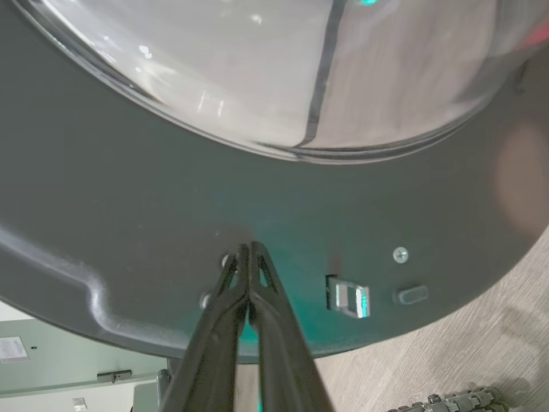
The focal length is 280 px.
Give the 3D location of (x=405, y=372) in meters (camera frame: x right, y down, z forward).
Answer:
(0.304, 0.389, 0.670)

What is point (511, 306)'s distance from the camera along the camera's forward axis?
0.484m

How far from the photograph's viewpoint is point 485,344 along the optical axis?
1.704 ft

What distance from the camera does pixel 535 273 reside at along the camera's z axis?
0.455 meters

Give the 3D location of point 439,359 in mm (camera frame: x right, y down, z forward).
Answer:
(337, 314, 595)

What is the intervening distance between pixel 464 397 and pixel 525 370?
0.344 ft

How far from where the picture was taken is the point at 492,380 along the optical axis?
1.657 feet

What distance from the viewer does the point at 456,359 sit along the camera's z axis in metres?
0.565

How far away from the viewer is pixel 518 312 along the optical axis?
0.474m

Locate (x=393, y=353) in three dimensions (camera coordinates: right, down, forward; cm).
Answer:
(28.8, 36.1, 70.4)

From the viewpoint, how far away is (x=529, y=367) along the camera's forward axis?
0.458 m

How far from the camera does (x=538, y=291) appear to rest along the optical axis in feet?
1.481

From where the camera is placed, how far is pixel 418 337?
64.2 cm
